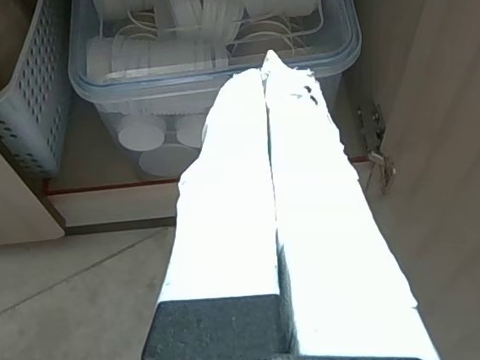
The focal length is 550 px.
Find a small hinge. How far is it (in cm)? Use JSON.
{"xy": [373, 128], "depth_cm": 63.9}
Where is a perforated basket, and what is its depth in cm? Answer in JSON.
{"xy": [24, 111], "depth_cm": 63.9}
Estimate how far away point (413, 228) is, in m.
0.561
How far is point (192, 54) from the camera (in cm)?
58.0
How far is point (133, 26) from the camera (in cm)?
65.2
